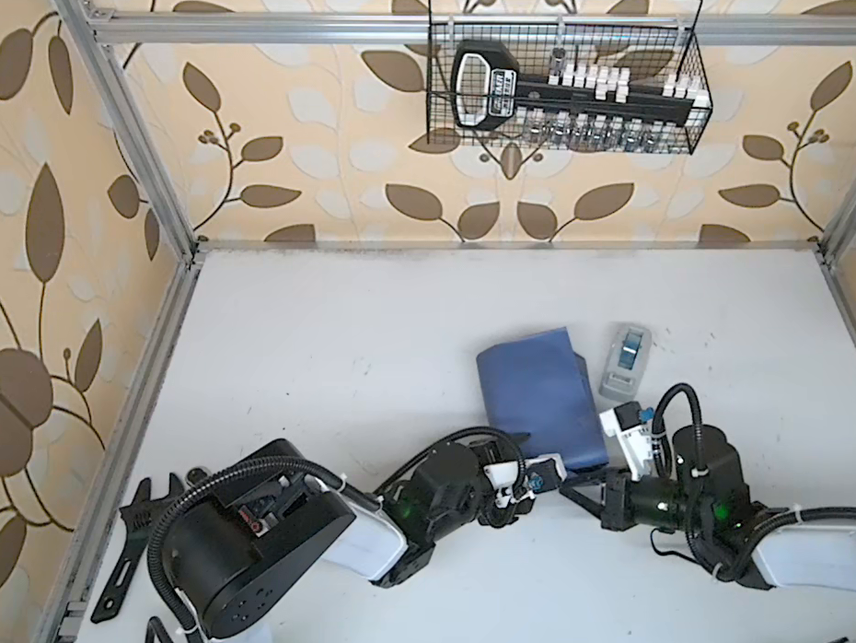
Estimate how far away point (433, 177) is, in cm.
114.1
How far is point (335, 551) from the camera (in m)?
0.526
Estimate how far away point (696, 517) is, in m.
0.719
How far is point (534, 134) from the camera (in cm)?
90.2
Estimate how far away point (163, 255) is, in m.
1.207
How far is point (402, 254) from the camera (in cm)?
122.5
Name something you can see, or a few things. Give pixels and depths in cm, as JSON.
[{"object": "blue wrapping paper sheet", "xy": [539, 389], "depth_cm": 95.3}, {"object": "grey tape dispenser", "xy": [629, 356], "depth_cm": 102.0}]
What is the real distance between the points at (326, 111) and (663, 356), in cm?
65.4
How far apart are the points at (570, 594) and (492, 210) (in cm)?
64.9
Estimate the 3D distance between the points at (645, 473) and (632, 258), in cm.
50.6
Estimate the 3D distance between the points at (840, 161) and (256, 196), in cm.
99.0
